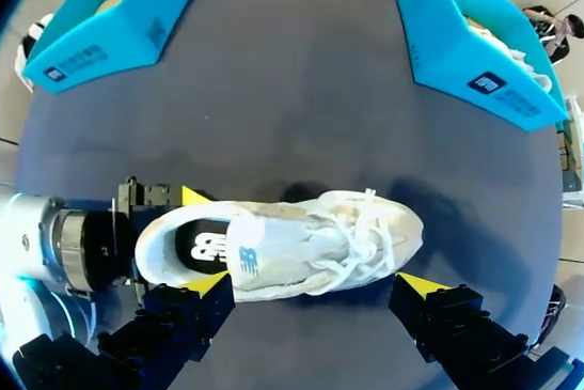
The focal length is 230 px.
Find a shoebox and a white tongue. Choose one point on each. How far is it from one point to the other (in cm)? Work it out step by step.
Shoebox: pixel (492, 87), depth ≈ 24.4 cm
White tongue: pixel (269, 251), depth ≈ 16.6 cm
Offset in the image plane ≈ 38.6 cm
Depth offset = 24.4 − 16.6 = 7.8 cm
Straight-line distance = √(offset in the image plane² + depth offset²) = √(38.6² + 7.8²) = 39.4 cm
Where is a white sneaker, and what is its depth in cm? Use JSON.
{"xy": [340, 240], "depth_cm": 17.2}
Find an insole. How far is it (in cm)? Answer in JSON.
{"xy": [200, 238], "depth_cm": 20.3}
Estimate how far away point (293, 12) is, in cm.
27.8
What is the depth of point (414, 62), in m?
0.289
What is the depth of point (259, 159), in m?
0.261
